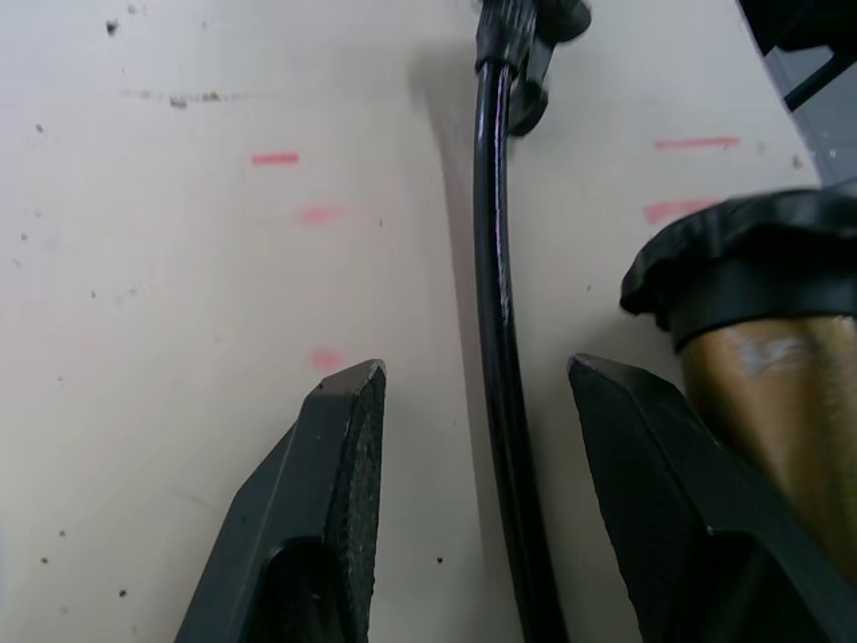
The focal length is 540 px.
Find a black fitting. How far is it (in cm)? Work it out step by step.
Position in the image: (506, 20)
Edge pixels: (478, 31), (533, 38)
Size in the image = sqrt((533 - 478)^2 + (38 - 31)^2) = 55 px
Real size ≈ 1.3 cm
Distance = focal length * real size / size in the image = 540 * 1.3 / 55 = 12.8 cm
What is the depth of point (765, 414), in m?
0.08
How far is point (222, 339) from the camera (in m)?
0.11
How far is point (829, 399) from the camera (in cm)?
7.7
